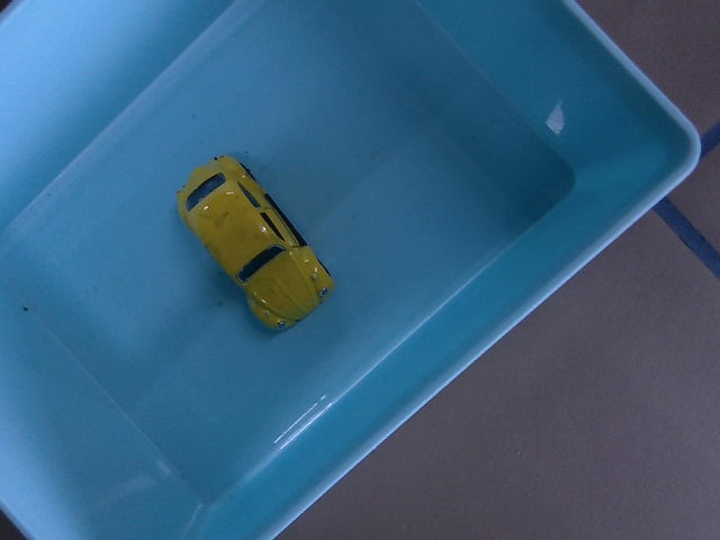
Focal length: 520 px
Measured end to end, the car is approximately 10.6 cm.
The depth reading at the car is 28.1 cm.
